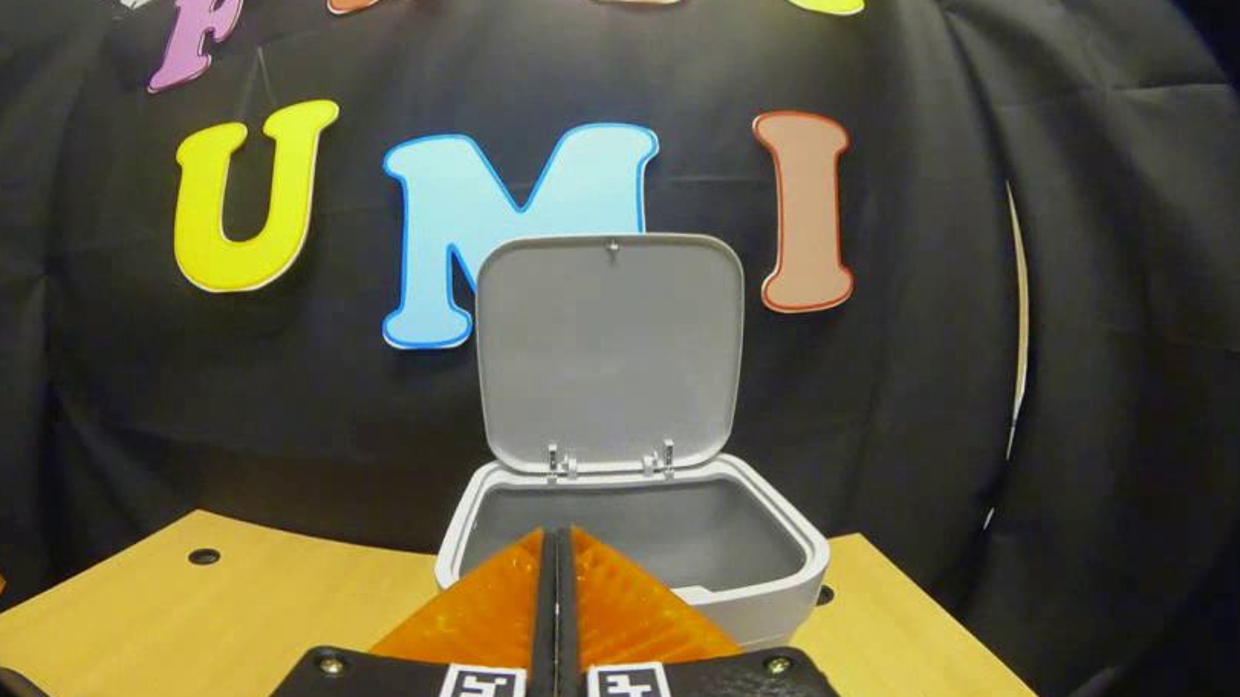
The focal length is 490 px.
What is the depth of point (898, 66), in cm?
52.8
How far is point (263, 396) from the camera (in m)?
0.61
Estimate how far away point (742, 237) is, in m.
0.57
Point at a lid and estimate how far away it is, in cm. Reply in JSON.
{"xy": [609, 309], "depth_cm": 34.0}
